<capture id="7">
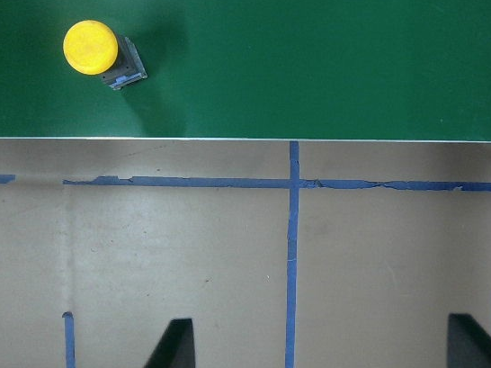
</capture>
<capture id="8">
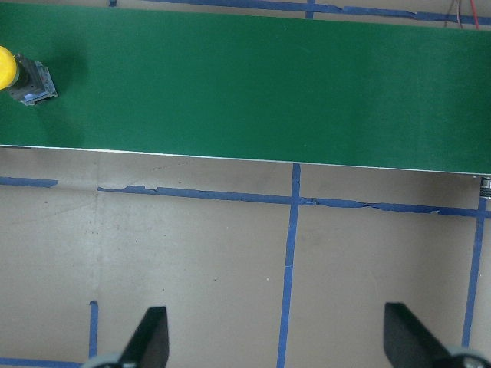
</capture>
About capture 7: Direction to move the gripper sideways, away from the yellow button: right.
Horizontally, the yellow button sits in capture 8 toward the left.
